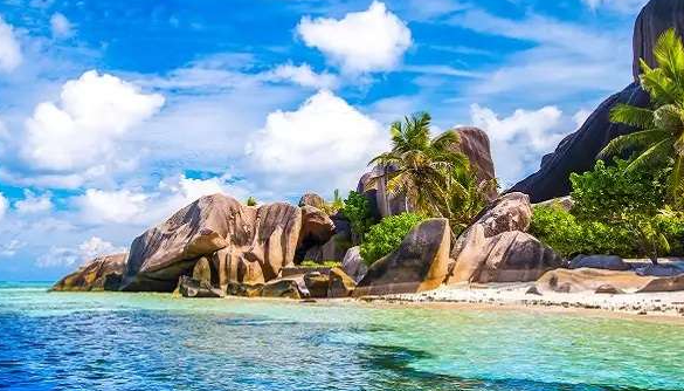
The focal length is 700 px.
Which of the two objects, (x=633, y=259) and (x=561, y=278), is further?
(x=633, y=259)

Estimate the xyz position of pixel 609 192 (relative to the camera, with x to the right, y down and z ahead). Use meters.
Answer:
(10.69, -0.12, 27.88)

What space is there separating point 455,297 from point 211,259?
18.8 meters

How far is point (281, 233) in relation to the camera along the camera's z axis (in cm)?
4170

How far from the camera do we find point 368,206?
47.1 m

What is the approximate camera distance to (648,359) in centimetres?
1074

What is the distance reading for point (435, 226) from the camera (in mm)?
26892

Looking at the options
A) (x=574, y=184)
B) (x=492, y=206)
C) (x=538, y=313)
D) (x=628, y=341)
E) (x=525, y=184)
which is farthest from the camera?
(x=525, y=184)

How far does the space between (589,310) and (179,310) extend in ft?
45.2

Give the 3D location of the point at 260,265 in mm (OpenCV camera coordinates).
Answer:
(-4647, 3949, 39788)

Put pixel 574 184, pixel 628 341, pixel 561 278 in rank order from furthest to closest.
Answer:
1. pixel 574 184
2. pixel 561 278
3. pixel 628 341

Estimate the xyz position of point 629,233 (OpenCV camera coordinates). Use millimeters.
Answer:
(12781, 1688, 31047)

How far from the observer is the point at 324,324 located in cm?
1785

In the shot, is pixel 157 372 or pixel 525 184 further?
pixel 525 184

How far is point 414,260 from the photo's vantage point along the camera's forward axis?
1071 inches

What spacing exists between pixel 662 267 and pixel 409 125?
54.2 ft

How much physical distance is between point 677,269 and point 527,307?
7.72 meters

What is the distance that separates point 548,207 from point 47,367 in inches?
1089

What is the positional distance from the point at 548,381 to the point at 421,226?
18008 mm

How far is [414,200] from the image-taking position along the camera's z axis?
37.9 m

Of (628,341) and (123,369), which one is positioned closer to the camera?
(123,369)

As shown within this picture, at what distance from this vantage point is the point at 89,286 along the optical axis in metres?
47.0

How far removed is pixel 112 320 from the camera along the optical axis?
21.1 metres
